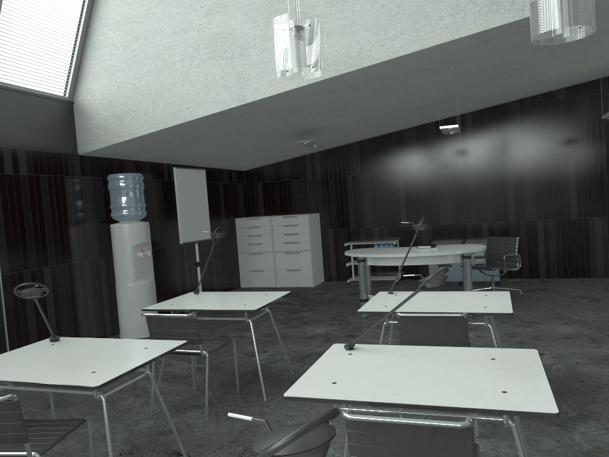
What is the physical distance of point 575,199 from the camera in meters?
7.65

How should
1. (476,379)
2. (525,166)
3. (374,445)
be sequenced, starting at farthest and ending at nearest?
(525,166)
(476,379)
(374,445)

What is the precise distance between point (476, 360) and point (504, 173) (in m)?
6.38

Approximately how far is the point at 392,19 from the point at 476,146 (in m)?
4.10

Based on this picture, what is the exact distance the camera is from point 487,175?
8016 mm

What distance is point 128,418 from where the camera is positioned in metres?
3.49

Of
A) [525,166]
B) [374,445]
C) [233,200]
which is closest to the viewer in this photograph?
[374,445]

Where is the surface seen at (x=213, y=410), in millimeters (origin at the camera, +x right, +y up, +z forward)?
(-610, -1219, 3527)

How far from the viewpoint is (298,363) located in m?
4.45

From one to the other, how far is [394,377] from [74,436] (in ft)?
7.45

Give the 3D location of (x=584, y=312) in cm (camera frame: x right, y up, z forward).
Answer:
(299, -89, 563)

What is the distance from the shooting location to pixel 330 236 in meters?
8.88

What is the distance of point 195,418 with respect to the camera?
3.43 meters

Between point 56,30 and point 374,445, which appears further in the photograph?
point 56,30

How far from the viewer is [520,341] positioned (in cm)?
467

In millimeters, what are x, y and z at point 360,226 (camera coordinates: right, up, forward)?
(917, 34, 8702)

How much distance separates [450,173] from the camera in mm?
8188

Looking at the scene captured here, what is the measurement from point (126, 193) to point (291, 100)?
2031 mm

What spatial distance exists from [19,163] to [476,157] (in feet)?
20.2

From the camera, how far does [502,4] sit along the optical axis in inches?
164

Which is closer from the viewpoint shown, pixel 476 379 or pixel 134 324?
pixel 476 379

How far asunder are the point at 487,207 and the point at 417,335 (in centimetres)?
559

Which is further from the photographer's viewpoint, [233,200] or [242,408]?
[233,200]
